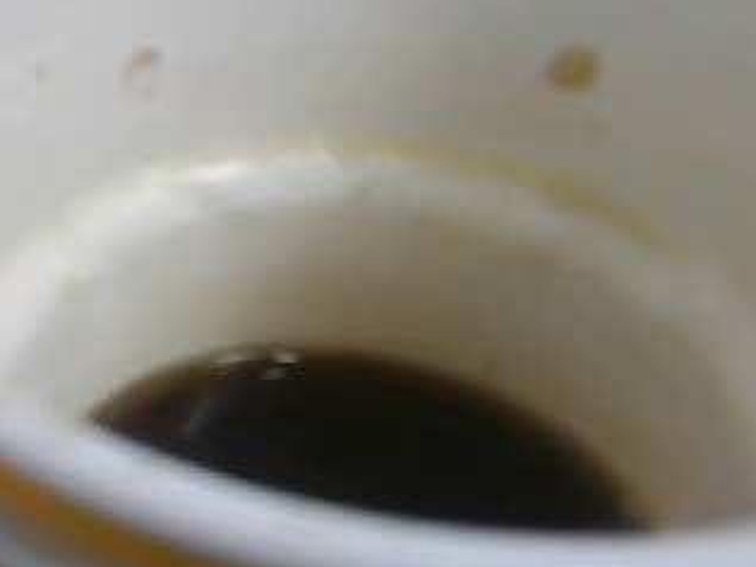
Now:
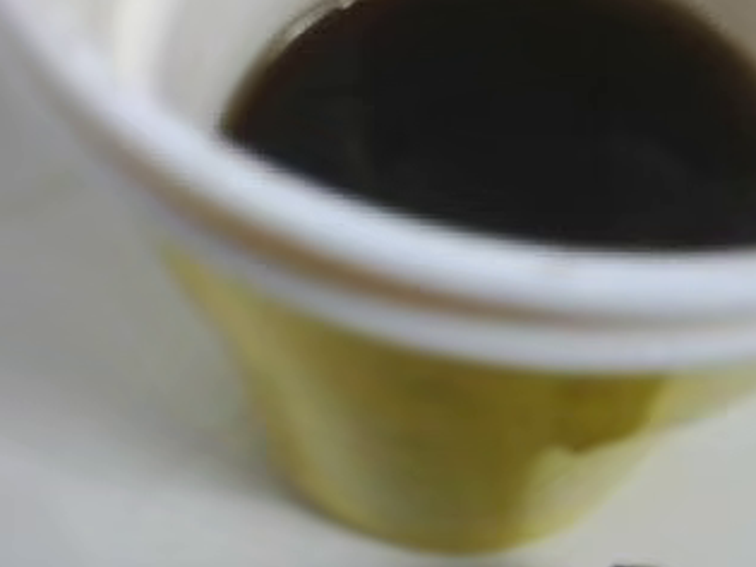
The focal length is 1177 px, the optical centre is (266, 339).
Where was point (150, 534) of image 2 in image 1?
out of view
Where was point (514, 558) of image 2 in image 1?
out of view
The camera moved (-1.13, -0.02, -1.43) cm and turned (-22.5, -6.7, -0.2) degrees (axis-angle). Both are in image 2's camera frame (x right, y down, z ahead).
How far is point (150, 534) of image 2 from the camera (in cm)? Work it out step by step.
In image 1: out of view, so can't triangulate
Depth: about 12.9 cm
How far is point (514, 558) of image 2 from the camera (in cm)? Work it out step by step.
In image 1: out of view, so can't triangulate
Depth: about 12.6 cm
